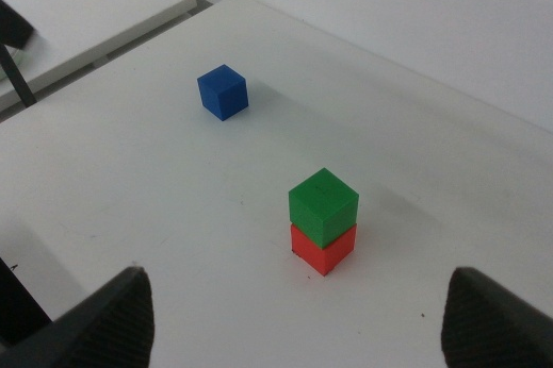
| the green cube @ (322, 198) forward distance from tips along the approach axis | 33 centimetres |
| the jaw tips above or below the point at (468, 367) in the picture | above |
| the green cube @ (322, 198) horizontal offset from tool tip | right: 4 centimetres |
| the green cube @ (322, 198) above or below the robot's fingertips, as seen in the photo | above |
